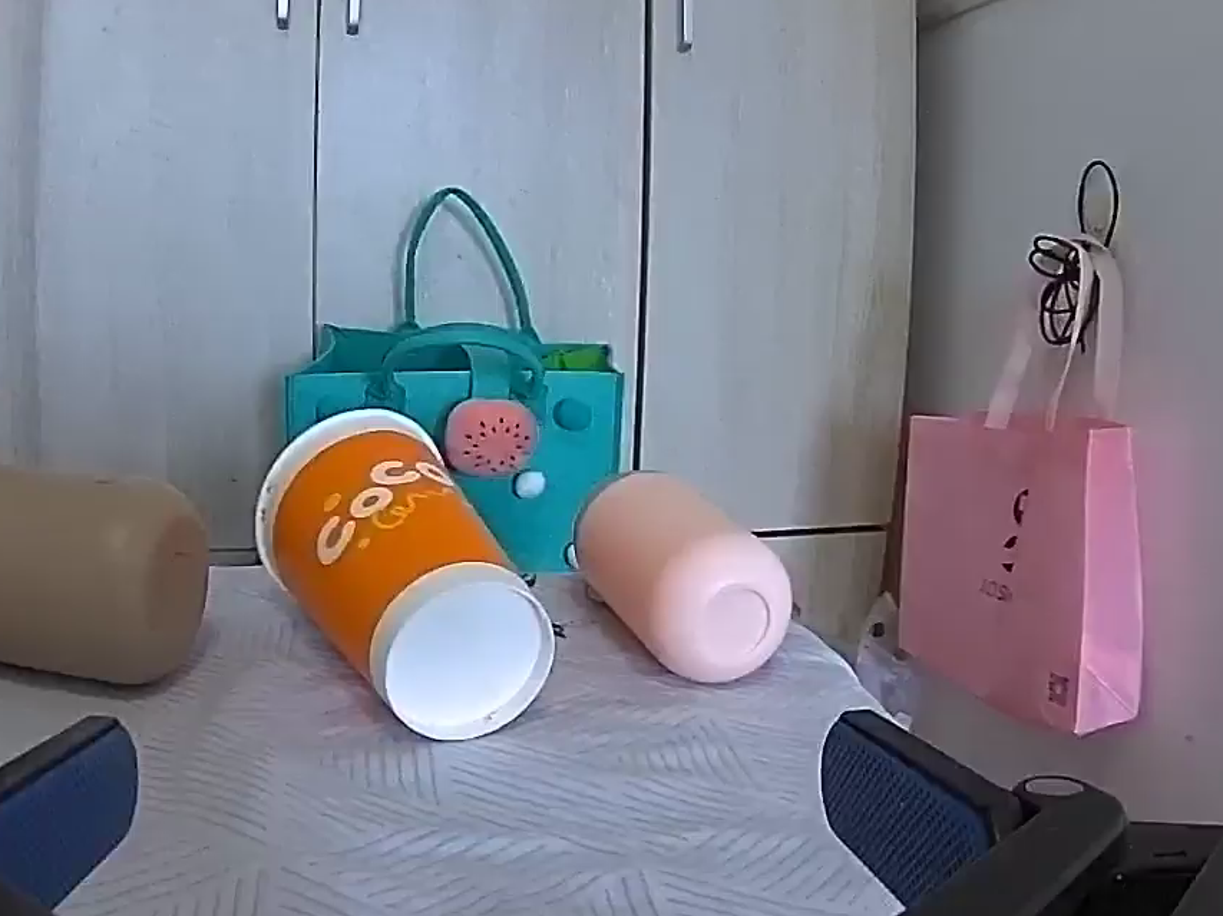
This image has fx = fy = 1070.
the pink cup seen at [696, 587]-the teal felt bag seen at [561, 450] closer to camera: The pink cup.
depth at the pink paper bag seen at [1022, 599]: 86 centimetres.
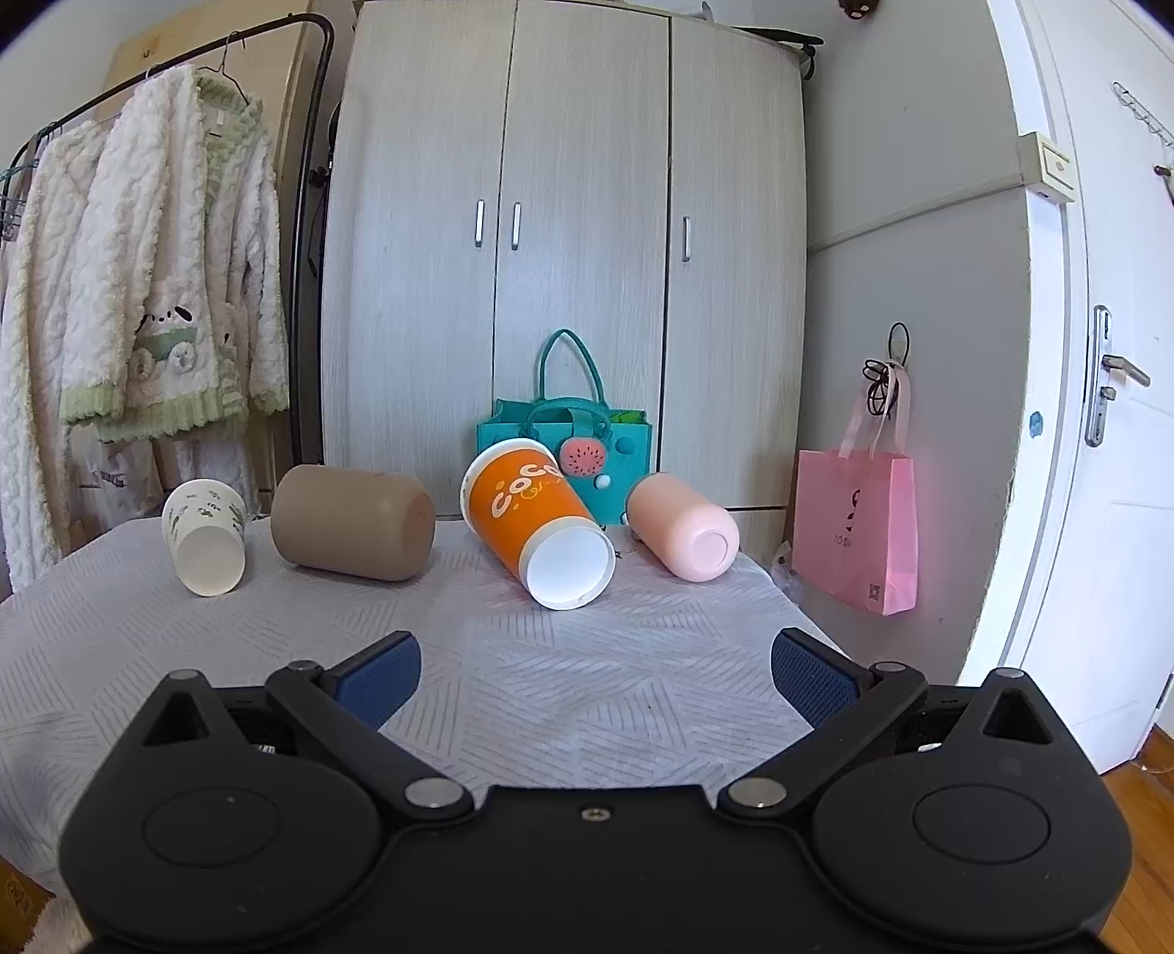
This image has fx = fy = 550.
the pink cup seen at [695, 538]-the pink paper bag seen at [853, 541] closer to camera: The pink cup.
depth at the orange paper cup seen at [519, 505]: 35 centimetres.
